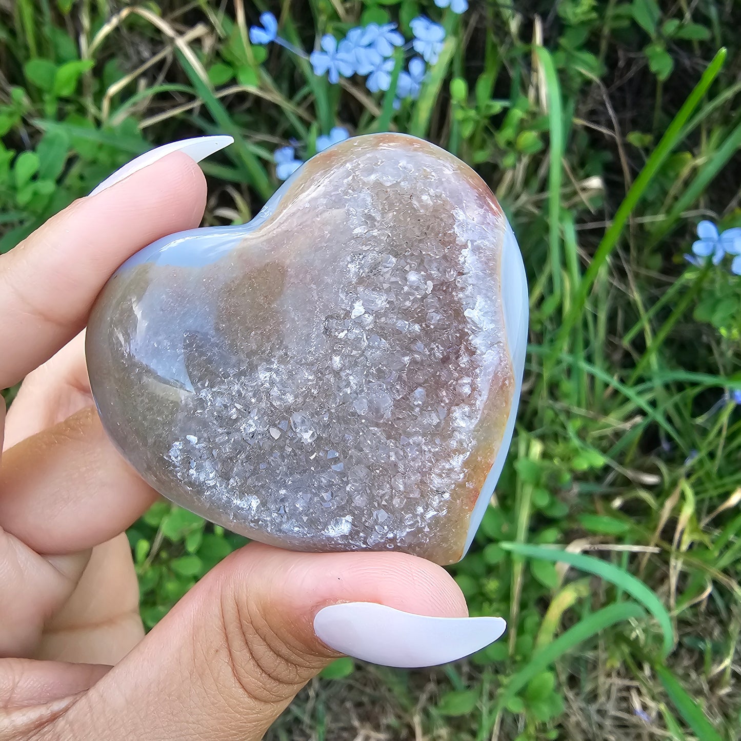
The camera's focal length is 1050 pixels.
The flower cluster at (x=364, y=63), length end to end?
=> 11.5 cm
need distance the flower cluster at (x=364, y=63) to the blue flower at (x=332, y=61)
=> 1.6 cm
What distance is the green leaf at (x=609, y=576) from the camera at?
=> 46.8 cm
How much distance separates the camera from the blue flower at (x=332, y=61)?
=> 49.7 cm
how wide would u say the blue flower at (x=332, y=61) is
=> 2.1 cm
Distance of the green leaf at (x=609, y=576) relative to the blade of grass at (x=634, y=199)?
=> 16.8 cm
